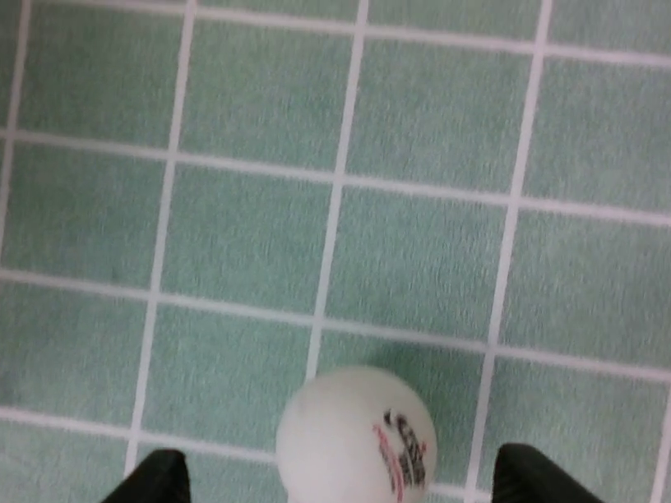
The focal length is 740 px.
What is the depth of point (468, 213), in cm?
20.7
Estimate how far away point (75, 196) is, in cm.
22.1
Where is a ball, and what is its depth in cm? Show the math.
Position in the image: (357, 448)
Edges: (275, 450), (437, 450)
Span in pixels = 437 - 275 = 162 px
Physical span ≈ 3.9 cm
Depth = focal length · physical span / span in pixels = 740 · 3.9 / 162 = 17.8 cm
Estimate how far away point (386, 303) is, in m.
0.21
